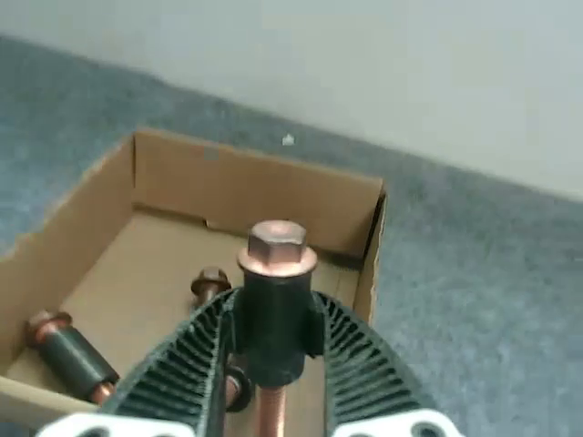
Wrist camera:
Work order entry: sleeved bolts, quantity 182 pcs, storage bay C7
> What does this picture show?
A gripper with black ribbed fingers holds a copper-coloured bolt with a black sleeve over an open cardboard box containing similar bolts.
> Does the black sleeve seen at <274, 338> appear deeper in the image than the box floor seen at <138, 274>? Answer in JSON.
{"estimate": false}
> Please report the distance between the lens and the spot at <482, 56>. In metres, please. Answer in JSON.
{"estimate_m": 0.285}
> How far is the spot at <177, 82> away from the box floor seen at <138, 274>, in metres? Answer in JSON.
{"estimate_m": 0.230}
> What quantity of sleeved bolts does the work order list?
182 pcs
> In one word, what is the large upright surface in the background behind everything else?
Wall
